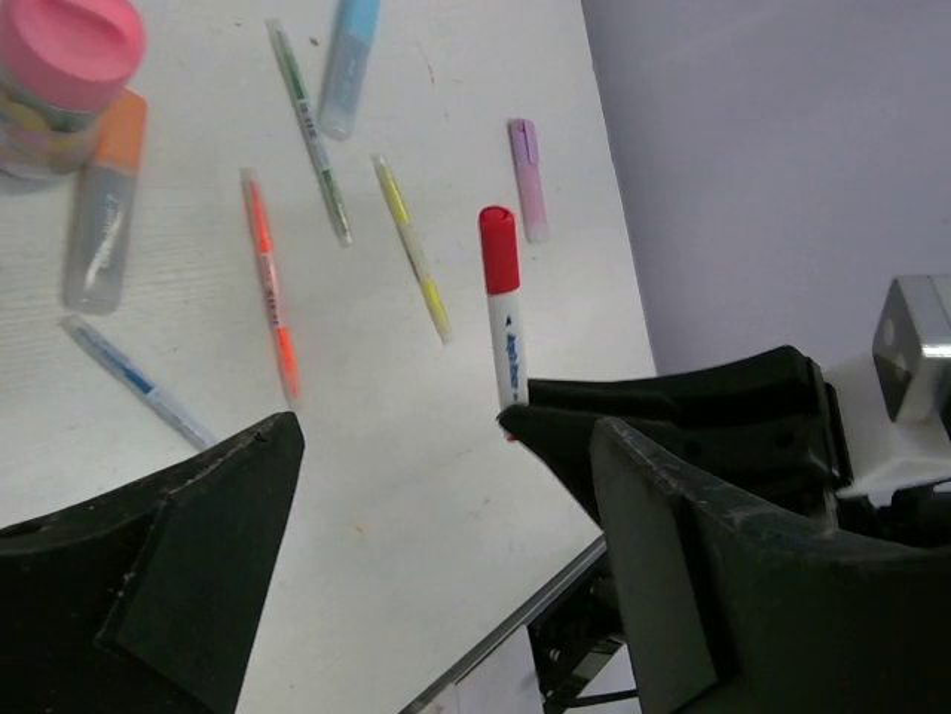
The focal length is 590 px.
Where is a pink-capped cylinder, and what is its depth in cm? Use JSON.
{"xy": [70, 52], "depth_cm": 19.6}
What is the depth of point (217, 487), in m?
0.10
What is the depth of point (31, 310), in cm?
28.4
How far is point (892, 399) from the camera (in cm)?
20.7
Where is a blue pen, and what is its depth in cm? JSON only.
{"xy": [345, 92], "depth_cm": 40.7}
